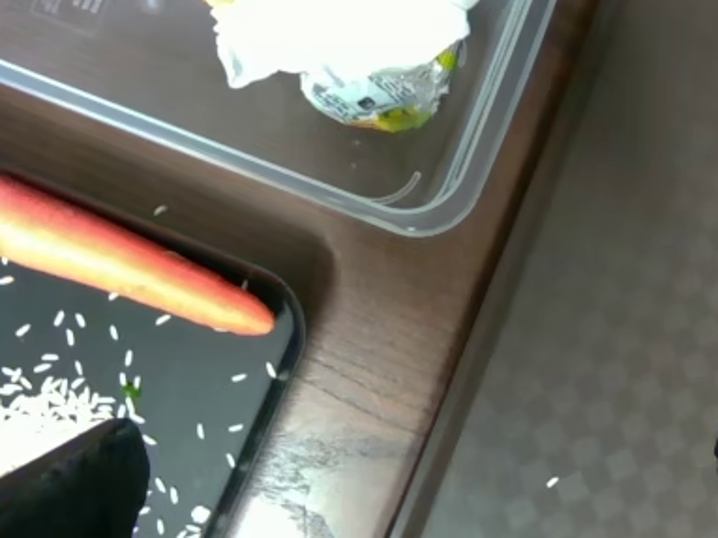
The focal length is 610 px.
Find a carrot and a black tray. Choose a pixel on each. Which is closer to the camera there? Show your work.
Carrot: pixel (8, 220), depth ≈ 22.9 cm
Black tray: pixel (192, 357), depth ≈ 25.7 cm
Compare the depths: 22.9 < 25.7
Closer to the camera: carrot
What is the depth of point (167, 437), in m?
0.253
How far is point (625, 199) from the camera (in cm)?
28.3
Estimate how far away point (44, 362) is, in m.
0.251
